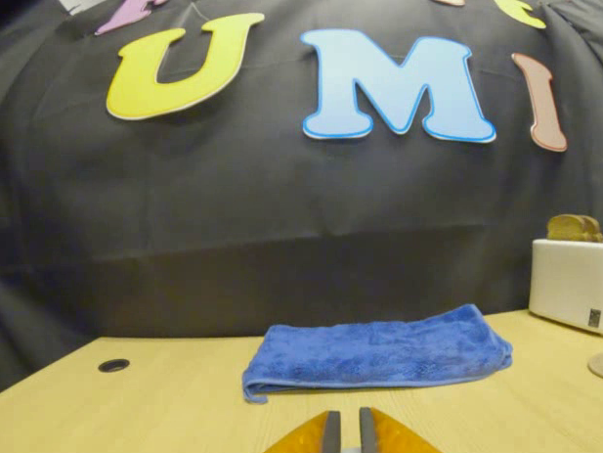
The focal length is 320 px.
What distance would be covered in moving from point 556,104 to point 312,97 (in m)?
0.649

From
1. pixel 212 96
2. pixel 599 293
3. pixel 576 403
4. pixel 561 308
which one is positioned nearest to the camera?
pixel 576 403

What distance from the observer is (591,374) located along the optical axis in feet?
0.726

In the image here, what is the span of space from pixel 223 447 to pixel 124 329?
0.441m

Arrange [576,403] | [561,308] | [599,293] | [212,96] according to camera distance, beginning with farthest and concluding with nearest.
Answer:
[212,96], [561,308], [599,293], [576,403]

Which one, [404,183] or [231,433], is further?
[404,183]

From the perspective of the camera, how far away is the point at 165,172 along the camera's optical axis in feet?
1.808

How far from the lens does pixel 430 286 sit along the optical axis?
0.540 metres

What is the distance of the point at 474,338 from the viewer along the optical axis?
14.42 inches

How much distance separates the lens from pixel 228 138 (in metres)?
0.556

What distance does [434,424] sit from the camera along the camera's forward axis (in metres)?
0.220

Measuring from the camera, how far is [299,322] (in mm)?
538

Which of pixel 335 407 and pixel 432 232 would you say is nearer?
pixel 335 407

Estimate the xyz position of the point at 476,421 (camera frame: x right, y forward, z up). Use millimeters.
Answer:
(166, 209, -207)

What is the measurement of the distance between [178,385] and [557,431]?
456mm

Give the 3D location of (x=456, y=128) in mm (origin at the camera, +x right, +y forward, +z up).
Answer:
(303, 557, 242)

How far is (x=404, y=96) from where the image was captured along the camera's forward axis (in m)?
0.562

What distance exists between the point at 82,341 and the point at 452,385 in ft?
2.431

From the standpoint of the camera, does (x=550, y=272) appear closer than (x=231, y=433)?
No

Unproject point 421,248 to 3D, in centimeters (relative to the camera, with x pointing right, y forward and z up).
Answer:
(22.0, 54.2, -4.0)

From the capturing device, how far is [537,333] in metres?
0.400

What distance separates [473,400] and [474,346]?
11.1 cm

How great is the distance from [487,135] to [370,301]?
0.468m
